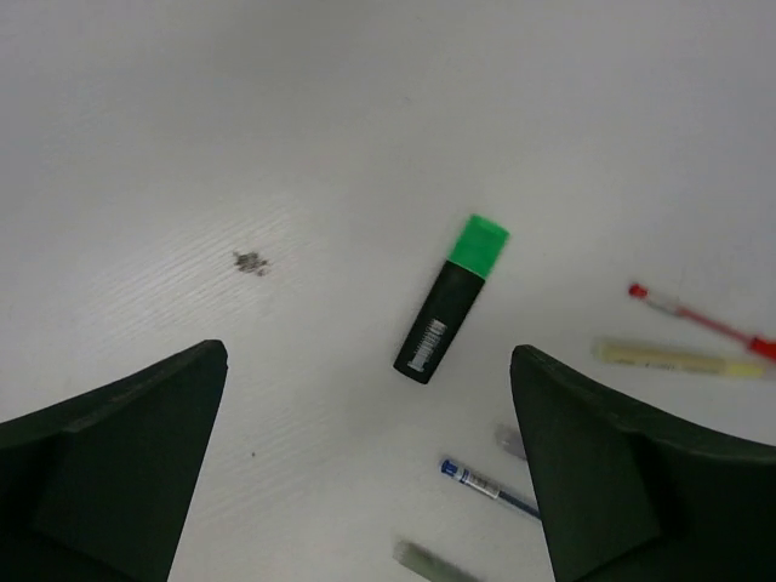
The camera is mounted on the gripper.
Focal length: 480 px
sideways move needed to align with the yellow highlighter located at (610, 351), in centimetres? No need to be exact. 15 centimeters to the right.
Advance the TCP 20 centimeters along its approach direction: would it remain short of the yellow highlighter located at (610, 351)? Reply YES or NO. NO.
Q: lateral offset of the blue pen located at (464, 475) from the end effector's fingertips. (in centimetres) No need to be exact. 6 centimeters to the right.
Along the approach axis only, how far from the fingertips to the green highlighter located at (467, 267), in centimetres? No need to be exact. 11 centimeters.
What is the projected distance from the fingertips to the blue pen located at (464, 475) along the approach direction, in centimetres? No need to be exact. 2 centimeters.
What lateral correction lines the TCP up with the green highlighter located at (467, 267), in centimetres? No need to be exact. 6 centimeters to the right.
